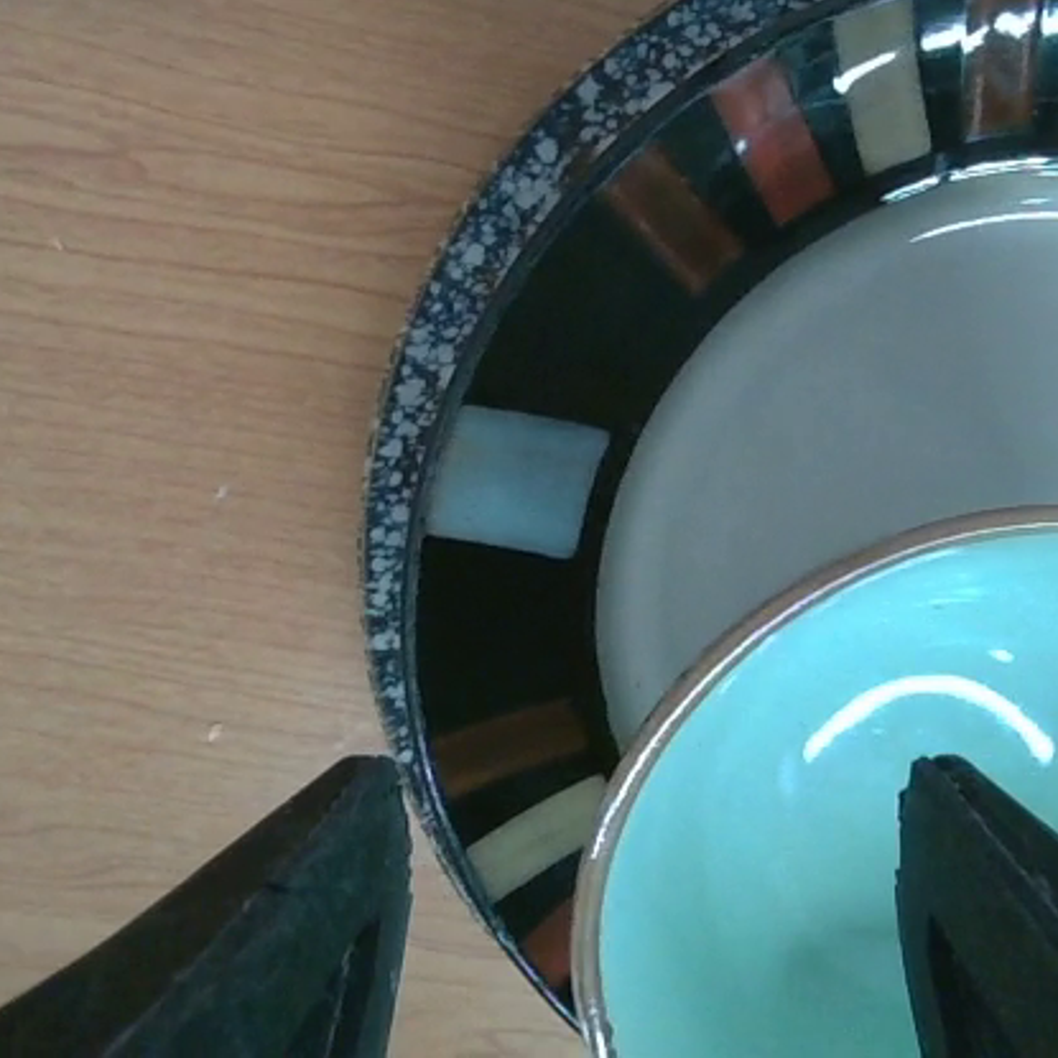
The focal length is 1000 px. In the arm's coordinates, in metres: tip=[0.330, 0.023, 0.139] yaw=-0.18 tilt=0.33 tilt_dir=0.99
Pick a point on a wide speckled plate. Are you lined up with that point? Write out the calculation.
Wide speckled plate: at (1015, 31)
Where the gripper would land: (594, 585)
Error right in the picture ≈ 0.066 m
Error up in the picture ≈ 0.091 m
Picture right, in the arm's axes = (cos(yaw), sin(yaw)) = (cos(-0.18), sin(-0.18)) = (0.984, -0.179)
Picture up, in the arm's axes = (-sin(yaw), cos(yaw)) = (0.179, 0.984)
Move = error right * picture right + error up * picture up = 0.066 * (0.984, -0.179) + 0.091 * (0.179, 0.984) = (0.081, 0.078) m
Target = tip + move = (0.330, 0.023) + (0.081, 0.078) = (0.411, 0.101) m
Distance to move = sqrt(0.081^2 + 0.078^2) = 0.112 m
Lined up (within 0.02 m)? 0.112 >= 0.02, so no
